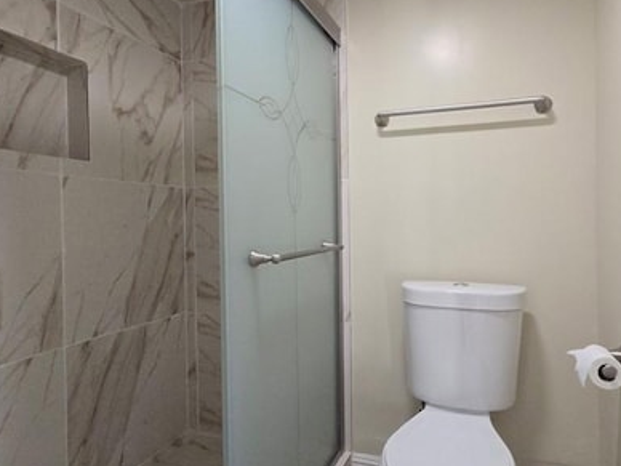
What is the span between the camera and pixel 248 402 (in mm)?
1187

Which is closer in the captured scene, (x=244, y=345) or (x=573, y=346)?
(x=244, y=345)

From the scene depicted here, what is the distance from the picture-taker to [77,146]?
1.75 m

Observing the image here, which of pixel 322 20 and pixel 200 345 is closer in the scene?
pixel 322 20

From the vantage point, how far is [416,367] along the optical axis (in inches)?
57.0

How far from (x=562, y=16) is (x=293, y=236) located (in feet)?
4.00

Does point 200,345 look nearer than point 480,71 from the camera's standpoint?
No

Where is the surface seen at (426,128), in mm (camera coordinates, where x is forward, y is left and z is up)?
(1605, -457, 401)

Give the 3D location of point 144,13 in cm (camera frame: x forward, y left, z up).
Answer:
(194, 69, 94)

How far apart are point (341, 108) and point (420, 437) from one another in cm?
124

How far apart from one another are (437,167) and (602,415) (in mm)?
1039

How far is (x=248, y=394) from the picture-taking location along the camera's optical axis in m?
1.19

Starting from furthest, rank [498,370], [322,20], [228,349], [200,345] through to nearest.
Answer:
1. [200,345]
2. [322,20]
3. [498,370]
4. [228,349]

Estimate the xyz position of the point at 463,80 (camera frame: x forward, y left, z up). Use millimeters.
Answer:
(1551, -584, 573)

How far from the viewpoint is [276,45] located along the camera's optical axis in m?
1.33

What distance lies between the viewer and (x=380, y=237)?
1700mm

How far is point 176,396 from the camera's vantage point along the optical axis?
6.87ft

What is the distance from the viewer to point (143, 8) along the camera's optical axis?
1.93m

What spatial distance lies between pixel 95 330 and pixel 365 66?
1459 mm

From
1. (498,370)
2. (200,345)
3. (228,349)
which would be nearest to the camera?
(228,349)

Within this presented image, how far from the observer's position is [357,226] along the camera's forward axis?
174 centimetres

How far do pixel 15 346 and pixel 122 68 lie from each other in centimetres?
110

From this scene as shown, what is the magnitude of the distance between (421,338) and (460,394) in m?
0.22
